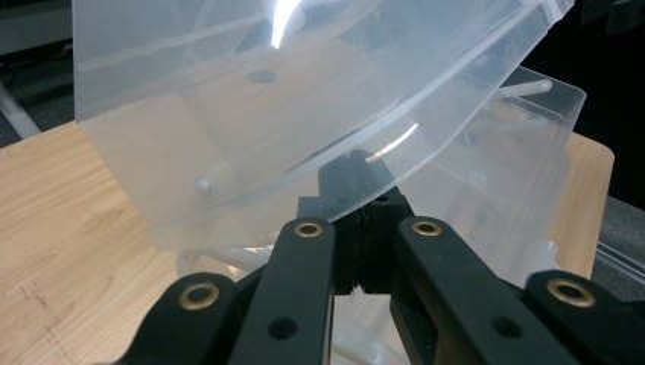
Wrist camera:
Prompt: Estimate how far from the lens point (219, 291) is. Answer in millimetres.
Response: 61 mm.

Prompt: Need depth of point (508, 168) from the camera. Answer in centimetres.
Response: 44.2 cm.

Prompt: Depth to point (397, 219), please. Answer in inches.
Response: 3.4 in.

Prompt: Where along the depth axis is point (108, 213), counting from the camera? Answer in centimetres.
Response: 33.7 cm.

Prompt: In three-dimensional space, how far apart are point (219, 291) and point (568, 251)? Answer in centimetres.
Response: 42.1 cm.

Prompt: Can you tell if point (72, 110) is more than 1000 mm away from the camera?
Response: Yes.

